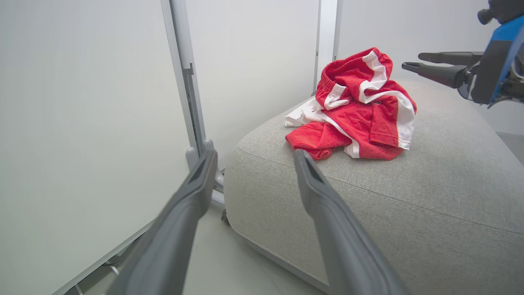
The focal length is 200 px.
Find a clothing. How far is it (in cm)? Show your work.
Pixel: (360, 114)
Endpoints: (350, 56), (350, 157)
Apparent span = 157 - 56 = 101 px
True span ≈ 19.1 cm
Depth = focal length * true span / apparent span = 200 * 19.1 / 101 = 37.8 cm
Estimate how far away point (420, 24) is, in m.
0.89
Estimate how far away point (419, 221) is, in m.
0.26
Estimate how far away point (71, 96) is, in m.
0.39
